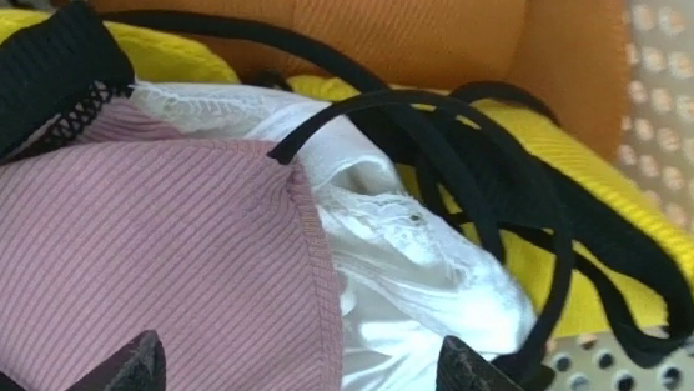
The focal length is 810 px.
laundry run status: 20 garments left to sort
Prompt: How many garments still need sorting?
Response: There are 20 garments left to sort.

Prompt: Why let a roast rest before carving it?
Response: Resting lets the juices settle back into the meat so less runs out when you cut it.

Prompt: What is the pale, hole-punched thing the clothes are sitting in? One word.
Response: Basket

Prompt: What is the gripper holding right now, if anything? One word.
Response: Nothing

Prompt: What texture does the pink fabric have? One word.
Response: Ribbed

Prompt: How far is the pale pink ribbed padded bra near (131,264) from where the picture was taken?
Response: Roughly 0.163 metres from the viewpoint.

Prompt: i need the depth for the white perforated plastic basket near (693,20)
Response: Estimated at 0.193 metres.

